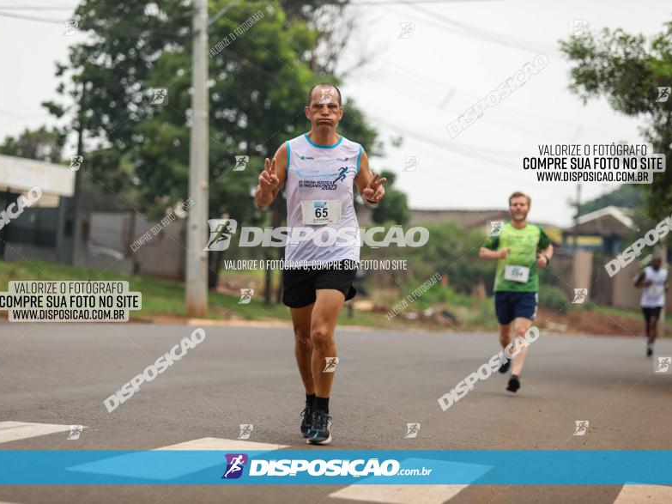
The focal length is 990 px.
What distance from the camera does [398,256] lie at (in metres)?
36.9

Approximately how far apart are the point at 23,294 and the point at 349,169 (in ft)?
32.2

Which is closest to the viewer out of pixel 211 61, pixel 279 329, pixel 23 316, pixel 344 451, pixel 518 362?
pixel 344 451

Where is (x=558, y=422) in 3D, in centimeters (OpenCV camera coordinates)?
(183, 141, 817)

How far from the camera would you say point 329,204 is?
6.41 metres

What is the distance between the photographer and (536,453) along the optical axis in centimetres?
648

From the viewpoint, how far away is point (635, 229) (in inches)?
1973

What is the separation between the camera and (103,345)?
13.5m

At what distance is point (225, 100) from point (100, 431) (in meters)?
24.5

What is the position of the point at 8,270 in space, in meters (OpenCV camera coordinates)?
(-7.68, 0.42, 23.08)

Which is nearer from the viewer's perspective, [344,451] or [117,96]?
[344,451]

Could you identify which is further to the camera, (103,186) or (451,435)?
(103,186)

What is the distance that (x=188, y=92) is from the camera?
94.3 ft

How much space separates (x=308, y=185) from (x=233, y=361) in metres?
6.49

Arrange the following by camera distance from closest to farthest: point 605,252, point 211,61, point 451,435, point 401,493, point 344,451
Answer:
point 401,493
point 344,451
point 451,435
point 211,61
point 605,252

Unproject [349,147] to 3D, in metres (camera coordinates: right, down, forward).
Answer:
(0.09, -0.70, 6.59)

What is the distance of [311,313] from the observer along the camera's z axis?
6.58 metres

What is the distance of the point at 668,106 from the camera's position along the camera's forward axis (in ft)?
39.2

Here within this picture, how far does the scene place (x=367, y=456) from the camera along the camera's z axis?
19.2ft

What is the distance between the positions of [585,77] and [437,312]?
23737 mm

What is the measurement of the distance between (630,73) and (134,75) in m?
22.5

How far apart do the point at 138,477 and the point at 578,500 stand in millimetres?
2224

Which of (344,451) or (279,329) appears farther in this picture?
(279,329)
